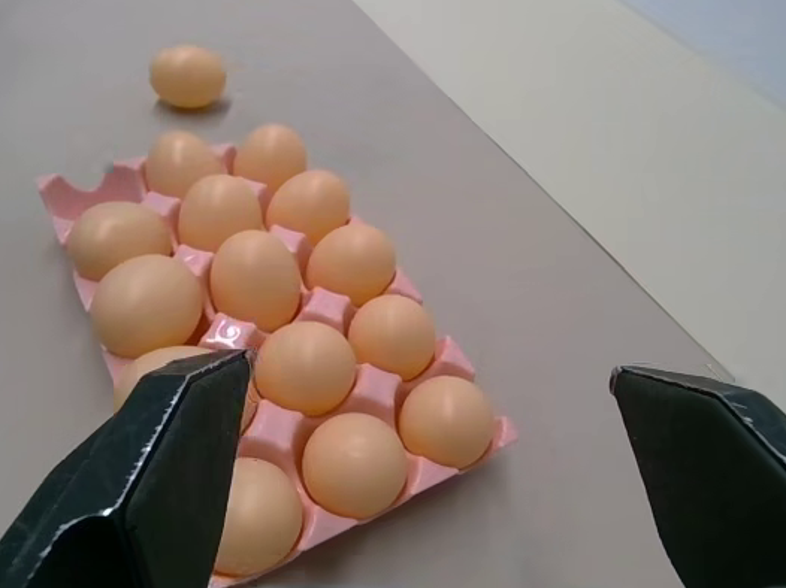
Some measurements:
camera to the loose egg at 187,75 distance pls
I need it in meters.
0.388 m or so.

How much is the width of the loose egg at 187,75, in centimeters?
5.0 cm

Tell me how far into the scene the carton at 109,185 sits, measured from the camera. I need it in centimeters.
The depth is 31.5 cm.

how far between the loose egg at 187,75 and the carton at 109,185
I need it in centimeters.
~11.9 cm

